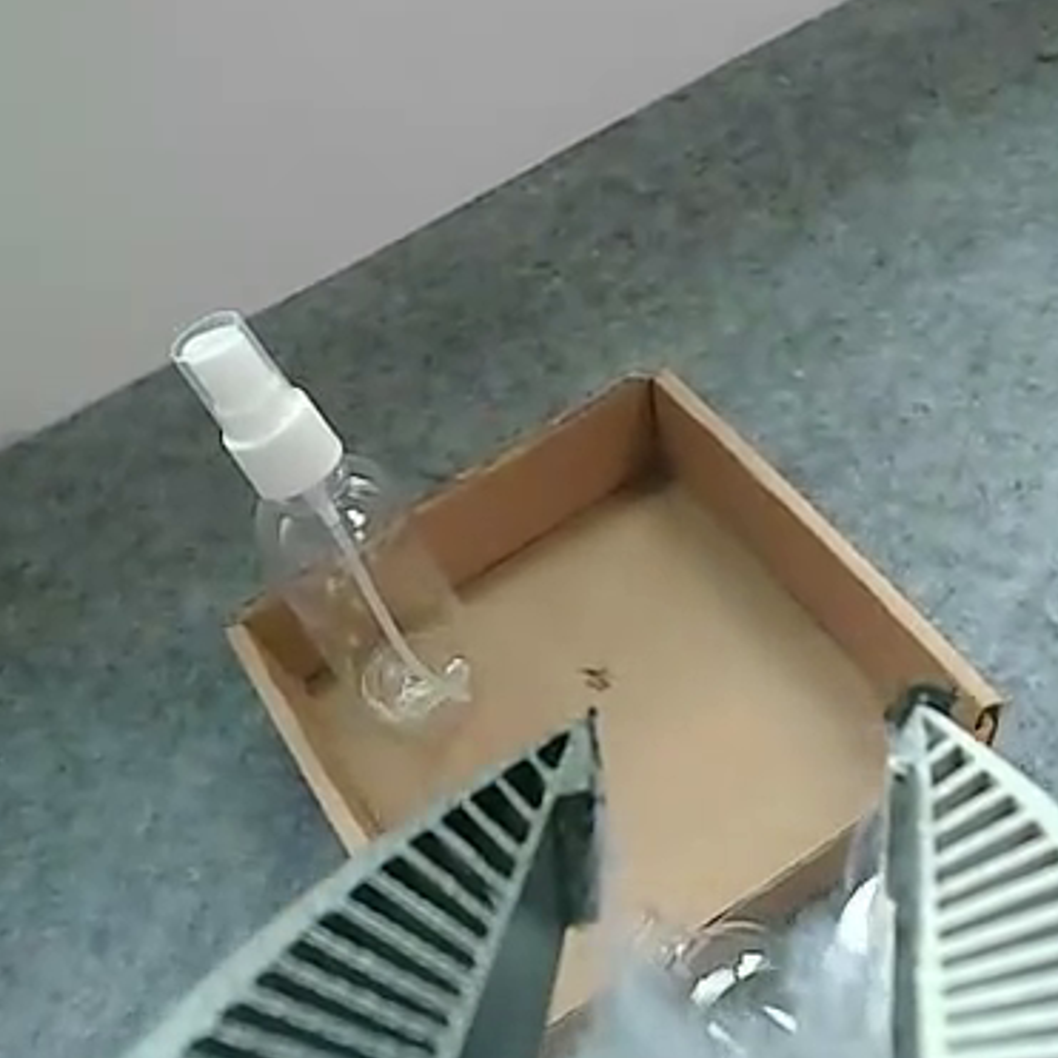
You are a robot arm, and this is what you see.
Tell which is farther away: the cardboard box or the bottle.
My answer is the cardboard box.

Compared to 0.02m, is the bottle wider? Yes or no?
Yes.

